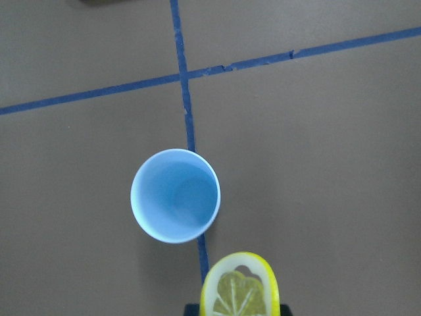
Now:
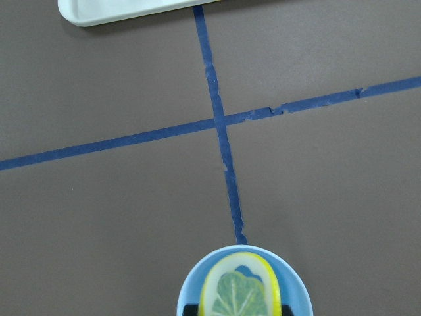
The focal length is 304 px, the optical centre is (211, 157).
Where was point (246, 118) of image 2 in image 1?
[204, 74]
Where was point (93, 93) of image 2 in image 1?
[87, 53]
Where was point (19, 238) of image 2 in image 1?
[28, 163]
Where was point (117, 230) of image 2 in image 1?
[102, 157]
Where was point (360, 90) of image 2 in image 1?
[292, 52]
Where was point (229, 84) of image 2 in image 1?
[192, 47]
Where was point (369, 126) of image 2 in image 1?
[297, 81]
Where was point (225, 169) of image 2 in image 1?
[185, 113]
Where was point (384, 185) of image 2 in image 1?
[304, 126]
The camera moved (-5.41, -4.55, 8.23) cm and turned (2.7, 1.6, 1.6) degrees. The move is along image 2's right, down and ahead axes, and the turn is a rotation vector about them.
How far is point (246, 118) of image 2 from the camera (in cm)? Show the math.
Same point in image 1: (204, 74)
Lens distortion: small
Corrected for the turn = (204, 74) rotated by (-2.7, -1.6, -1.6) degrees = (194, 89)
Parallax in x = 194 - 246 = -52 px
Pixels from centre = 194 - 211 = -17 px
Depth = (focal length * move right - pixels from centre * move ahead) / parallax = (304 * (-5.41) - (-17) * 8.23) / (-52) = (-1644.64 - (-139.91)) / (-52) = -1504.73 / (-52) = 28.9 cm
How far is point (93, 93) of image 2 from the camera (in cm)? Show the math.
Same point in image 1: (87, 53)
Lens distortion: small
Corrected for the turn = (87, 53) rotated by (-2.7, -1.6, -1.6) degrees = (76, 71)
Parallax in y = 71 - 93 = -22 px
Pixels from centre = 71 - 157 = -86 px
Depth = (focal length * move down - pixels from centre * move ahead) / parallax = (304 * (-4.55) - (-86) * 8.23) / (-22) = (-1383.2 - (-707.78)) / (-22) = -675.42 / (-22) = 30.7 cm
